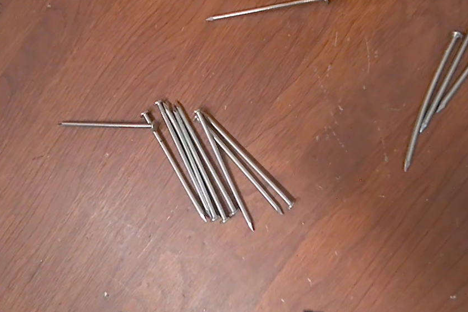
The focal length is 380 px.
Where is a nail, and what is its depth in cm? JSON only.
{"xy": [458, 35], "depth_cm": 19.7}
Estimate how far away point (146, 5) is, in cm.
24.4
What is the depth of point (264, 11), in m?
0.226
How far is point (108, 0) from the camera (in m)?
0.251
